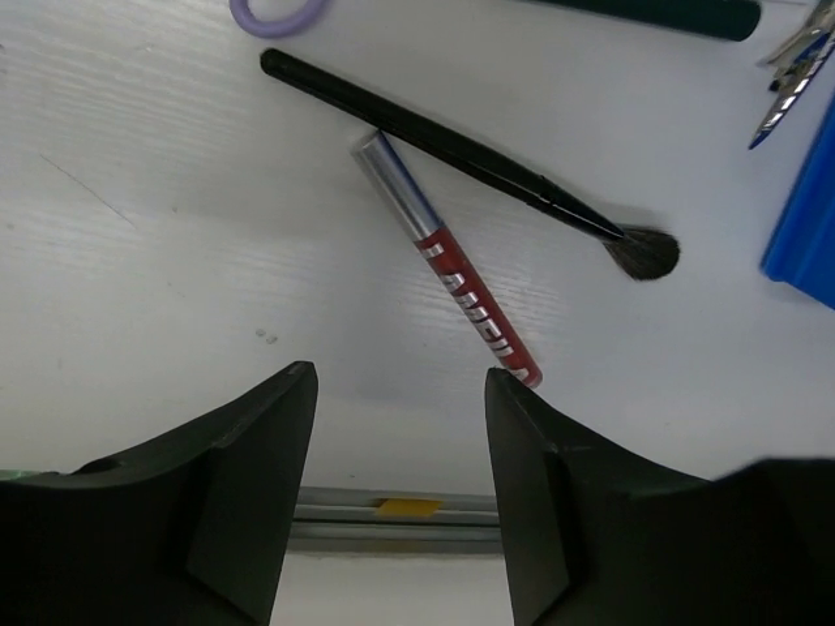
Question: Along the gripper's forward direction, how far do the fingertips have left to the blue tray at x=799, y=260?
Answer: 7.9 centimeters

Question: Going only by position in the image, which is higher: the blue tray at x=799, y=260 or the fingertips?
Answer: The blue tray at x=799, y=260

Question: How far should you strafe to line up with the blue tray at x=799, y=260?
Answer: Right by 17.1 centimeters

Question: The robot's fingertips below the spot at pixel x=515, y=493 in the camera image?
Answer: No

